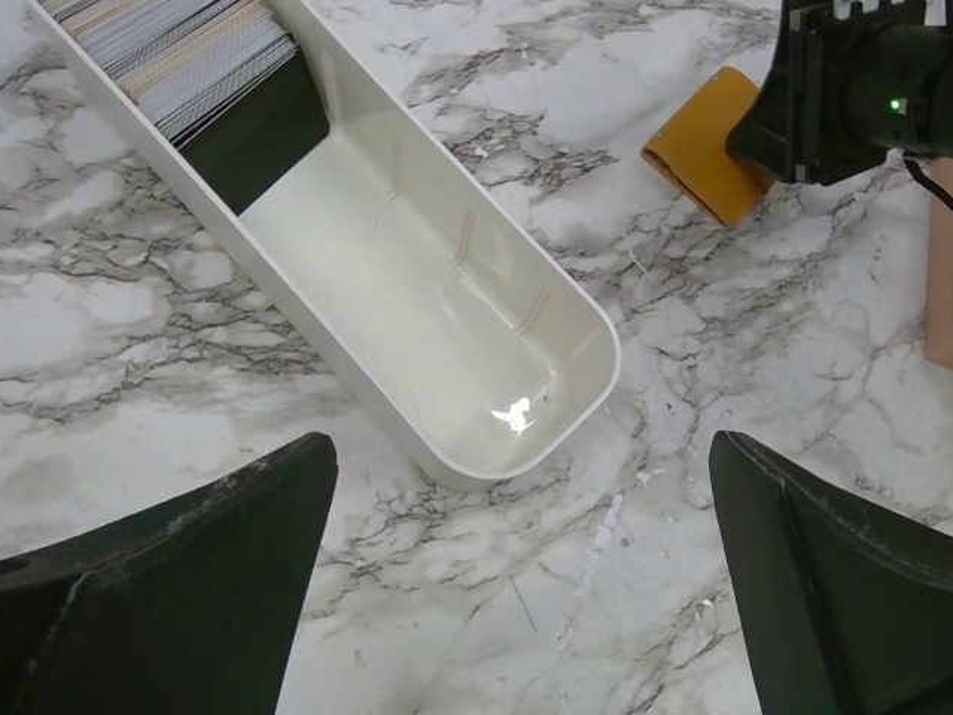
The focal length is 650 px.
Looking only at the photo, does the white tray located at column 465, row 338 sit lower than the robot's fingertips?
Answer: No
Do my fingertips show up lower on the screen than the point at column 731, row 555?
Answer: No
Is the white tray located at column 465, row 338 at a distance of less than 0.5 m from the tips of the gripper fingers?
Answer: Yes
